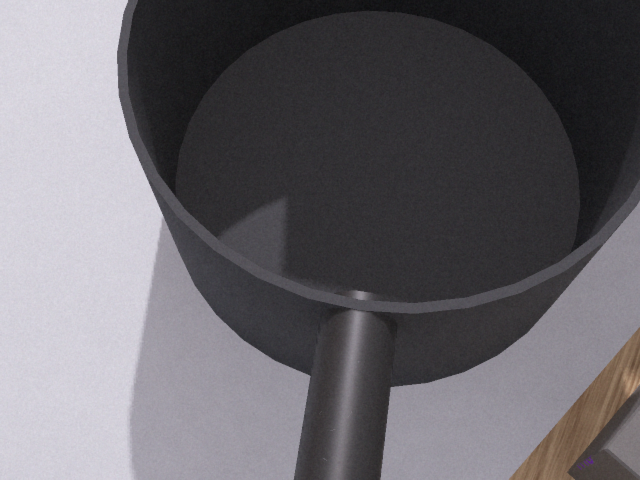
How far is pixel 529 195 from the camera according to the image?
0.371 m

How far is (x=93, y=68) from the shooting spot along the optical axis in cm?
39.7

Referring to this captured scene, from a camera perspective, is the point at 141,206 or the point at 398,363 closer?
the point at 398,363

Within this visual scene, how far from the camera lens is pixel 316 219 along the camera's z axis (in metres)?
0.367

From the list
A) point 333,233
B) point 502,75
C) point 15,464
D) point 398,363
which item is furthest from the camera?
point 502,75

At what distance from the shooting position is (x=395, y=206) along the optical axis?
36.9 cm

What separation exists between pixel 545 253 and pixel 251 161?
0.392 ft

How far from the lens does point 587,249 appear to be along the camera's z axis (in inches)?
10.42

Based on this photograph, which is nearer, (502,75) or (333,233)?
(333,233)

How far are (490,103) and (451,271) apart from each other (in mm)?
76

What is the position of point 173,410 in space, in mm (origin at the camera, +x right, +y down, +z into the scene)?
(-53, 61, 342)

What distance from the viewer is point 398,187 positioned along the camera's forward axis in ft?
1.221

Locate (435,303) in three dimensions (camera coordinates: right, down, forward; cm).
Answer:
(3.1, 1.7, 25.8)

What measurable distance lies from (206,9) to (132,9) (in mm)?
60

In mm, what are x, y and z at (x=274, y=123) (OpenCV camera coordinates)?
(-18, -47, 383)

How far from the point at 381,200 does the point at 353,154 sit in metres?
0.023

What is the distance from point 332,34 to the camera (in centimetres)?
39.9

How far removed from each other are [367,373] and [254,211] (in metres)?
0.133

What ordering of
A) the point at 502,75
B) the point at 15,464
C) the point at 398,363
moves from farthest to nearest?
the point at 502,75, the point at 15,464, the point at 398,363

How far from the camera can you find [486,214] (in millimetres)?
368

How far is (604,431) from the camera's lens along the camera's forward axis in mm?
328

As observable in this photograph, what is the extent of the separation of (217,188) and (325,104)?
5.7 centimetres
